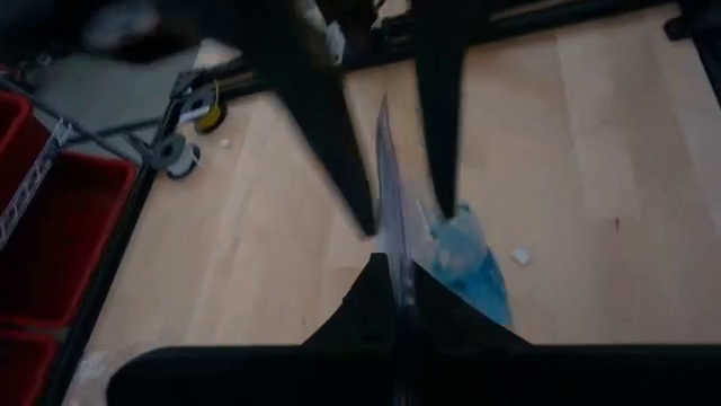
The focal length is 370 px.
The range from the camera to the point at <445, 298> is 7.6 centimeters.
The vector from the point at <398, 55> to the point at <545, 114> has a length of 21.7 centimeters.
The actual distance between the point at <650, 183> and the point at <559, 100> is close to 12.5 centimeters.
The camera sees the point at <637, 165> at a depth of 33.2 centimeters.
In terms of distance to the camera, between the point at <650, 183> and the point at <545, 114> the larger belongs to the point at <545, 114>.
